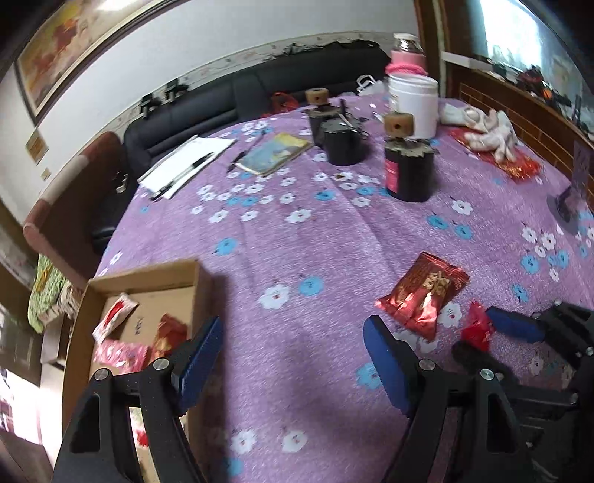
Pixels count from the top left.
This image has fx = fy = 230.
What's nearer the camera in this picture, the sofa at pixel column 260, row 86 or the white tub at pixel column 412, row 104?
The white tub
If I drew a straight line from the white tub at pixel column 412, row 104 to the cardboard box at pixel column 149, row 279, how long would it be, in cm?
About 42.9cm
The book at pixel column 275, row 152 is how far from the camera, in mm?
About 345mm
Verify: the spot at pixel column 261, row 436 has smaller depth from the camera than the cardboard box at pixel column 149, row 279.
Yes
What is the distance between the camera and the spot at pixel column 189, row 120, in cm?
About 104.5cm
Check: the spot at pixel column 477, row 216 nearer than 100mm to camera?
No
